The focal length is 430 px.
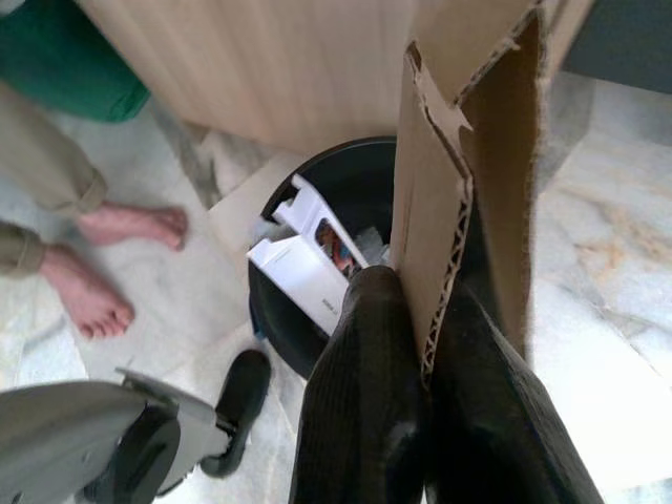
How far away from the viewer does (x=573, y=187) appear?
2.462 feet

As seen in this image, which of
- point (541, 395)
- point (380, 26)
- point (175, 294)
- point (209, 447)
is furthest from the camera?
point (175, 294)

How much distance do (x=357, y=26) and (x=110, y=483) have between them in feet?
1.458

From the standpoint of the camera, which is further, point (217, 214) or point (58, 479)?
point (217, 214)

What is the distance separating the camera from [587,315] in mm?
677

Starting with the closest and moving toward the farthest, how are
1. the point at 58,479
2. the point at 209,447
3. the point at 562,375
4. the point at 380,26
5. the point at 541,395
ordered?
1. the point at 541,395
2. the point at 58,479
3. the point at 380,26
4. the point at 209,447
5. the point at 562,375

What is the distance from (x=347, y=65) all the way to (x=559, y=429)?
473 mm

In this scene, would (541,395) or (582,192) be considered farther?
(582,192)

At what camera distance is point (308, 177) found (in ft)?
1.703

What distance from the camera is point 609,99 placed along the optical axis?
0.802 m

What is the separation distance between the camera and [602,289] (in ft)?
2.257

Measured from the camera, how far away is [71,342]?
30.91 inches

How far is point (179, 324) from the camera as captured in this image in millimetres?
761

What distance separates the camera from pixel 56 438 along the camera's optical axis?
0.871 feet

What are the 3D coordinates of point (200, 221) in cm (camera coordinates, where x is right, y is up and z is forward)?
(-26.3, 5.1, 82.3)

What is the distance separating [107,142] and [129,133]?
5.2 centimetres

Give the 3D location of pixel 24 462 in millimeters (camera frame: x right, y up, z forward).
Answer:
(-179, -124, 245)

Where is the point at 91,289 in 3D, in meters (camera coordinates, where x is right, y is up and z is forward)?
(-0.443, -0.076, 0.770)

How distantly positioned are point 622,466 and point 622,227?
0.371 meters

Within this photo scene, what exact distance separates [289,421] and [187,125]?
57.9cm

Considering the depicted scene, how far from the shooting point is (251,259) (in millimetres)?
476

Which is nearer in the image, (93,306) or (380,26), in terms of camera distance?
(380,26)

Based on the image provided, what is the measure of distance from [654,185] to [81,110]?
1.120 meters
